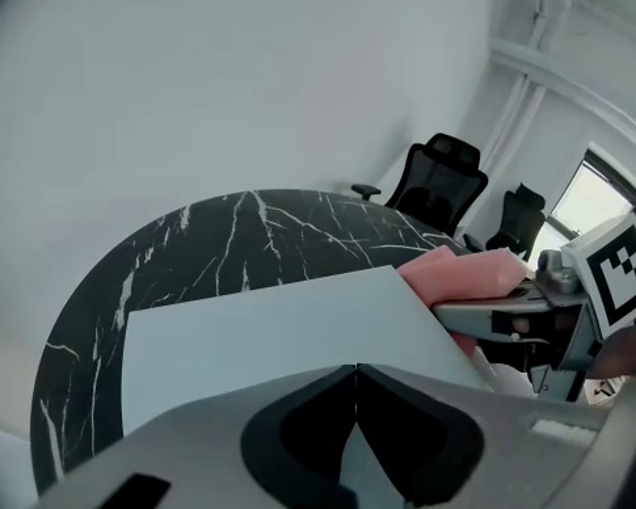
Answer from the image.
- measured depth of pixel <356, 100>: 71 centimetres
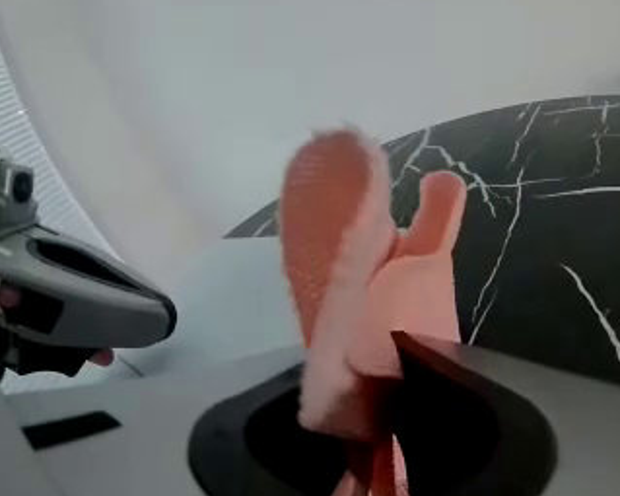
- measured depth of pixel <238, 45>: 68 centimetres
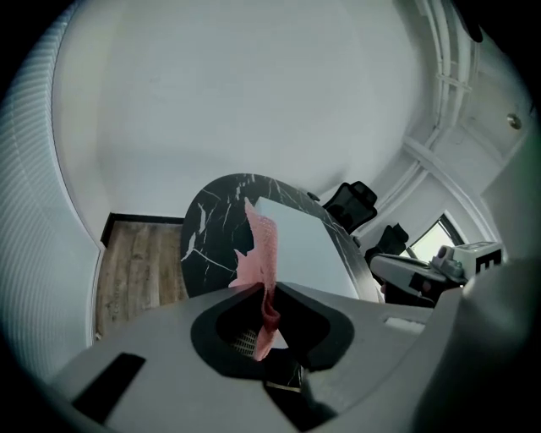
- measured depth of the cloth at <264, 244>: 10 centimetres
